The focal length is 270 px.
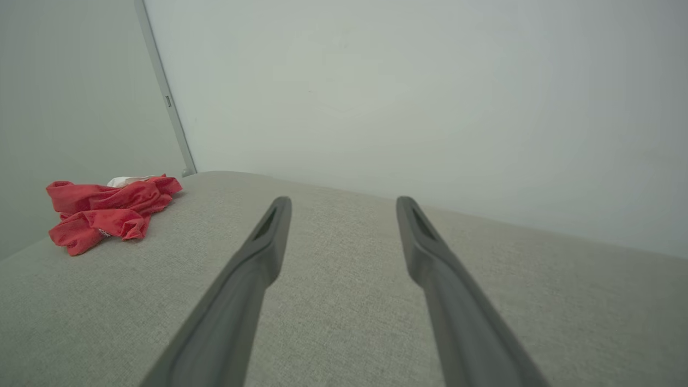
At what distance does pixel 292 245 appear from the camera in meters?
0.341

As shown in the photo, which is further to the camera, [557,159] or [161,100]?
[161,100]

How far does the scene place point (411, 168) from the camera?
0.608 metres

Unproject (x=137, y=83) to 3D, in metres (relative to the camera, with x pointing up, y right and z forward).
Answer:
(0.351, -0.661, 0.817)

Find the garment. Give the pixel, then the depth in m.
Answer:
(109, 212), 0.382 m

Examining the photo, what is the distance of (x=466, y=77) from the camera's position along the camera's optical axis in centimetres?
48.2

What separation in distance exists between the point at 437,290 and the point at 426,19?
0.546 meters

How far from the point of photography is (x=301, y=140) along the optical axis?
729 mm

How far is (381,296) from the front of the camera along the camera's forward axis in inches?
10.31

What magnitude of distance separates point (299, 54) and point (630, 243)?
773mm

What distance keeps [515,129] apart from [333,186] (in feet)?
1.446

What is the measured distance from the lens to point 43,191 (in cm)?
66.3

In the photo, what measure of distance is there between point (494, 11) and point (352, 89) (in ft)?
0.965

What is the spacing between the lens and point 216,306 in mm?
64

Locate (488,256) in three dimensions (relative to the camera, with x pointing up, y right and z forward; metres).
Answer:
(-0.072, 0.167, 0.307)

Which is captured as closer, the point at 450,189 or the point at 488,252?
the point at 488,252

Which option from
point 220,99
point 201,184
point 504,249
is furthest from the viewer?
point 220,99

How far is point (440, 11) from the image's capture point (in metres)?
0.461
